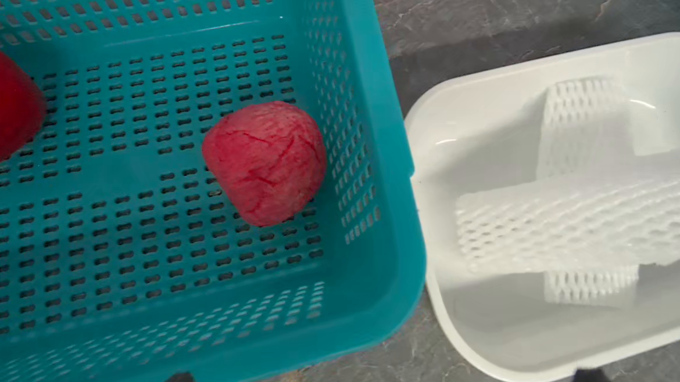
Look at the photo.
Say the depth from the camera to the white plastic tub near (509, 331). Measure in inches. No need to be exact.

10 inches.

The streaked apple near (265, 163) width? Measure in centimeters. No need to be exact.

7 centimeters.

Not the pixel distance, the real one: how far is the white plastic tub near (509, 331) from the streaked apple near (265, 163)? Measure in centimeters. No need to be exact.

19 centimeters.

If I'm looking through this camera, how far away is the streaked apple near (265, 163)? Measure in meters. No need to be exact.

0.22 meters.

